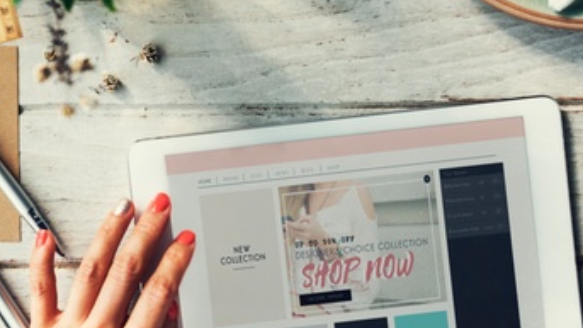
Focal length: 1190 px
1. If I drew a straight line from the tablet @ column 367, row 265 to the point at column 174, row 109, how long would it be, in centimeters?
I'd say 14.0 cm.
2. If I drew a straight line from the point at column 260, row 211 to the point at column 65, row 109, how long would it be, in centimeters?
I'd say 12.4 cm.
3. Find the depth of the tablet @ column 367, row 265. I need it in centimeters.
It's roughly 67.0 cm from the lens.
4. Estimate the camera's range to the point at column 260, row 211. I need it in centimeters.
About 66.7 cm.
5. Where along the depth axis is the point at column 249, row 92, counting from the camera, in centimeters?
Estimated at 66.9 cm.
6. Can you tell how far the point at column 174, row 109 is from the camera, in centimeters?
Looks like 67.0 cm.
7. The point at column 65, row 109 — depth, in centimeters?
Close to 67.0 cm.
